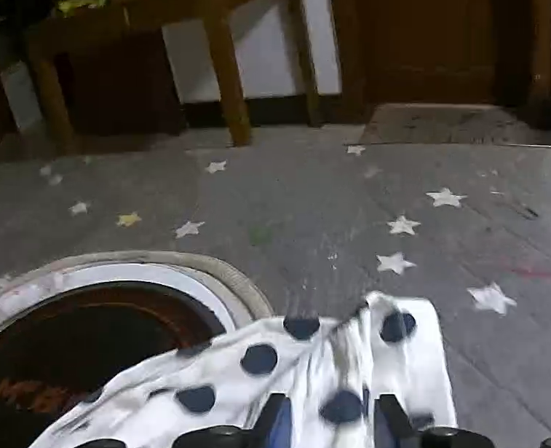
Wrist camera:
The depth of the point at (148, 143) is 2.551 meters.
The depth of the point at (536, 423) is 0.236 meters.
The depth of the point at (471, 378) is 0.272 meters.
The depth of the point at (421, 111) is 2.238 meters.
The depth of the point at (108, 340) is 0.366 meters.
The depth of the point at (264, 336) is 0.281 meters.
